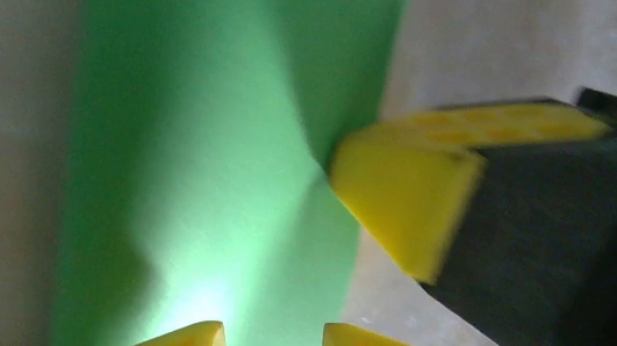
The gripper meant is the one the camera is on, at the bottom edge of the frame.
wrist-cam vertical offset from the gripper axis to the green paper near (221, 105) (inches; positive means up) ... 1.7
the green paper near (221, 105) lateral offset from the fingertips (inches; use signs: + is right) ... -0.4
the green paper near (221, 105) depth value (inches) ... 3.8
